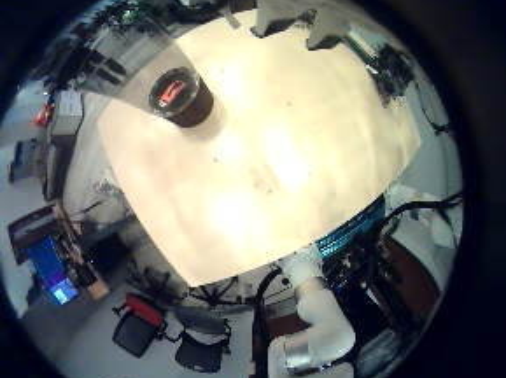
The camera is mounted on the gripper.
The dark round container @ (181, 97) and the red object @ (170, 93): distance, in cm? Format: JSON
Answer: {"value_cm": 2.1}
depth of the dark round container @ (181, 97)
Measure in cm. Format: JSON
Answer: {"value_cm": 16.8}
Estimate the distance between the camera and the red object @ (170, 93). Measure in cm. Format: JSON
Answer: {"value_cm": 15.0}
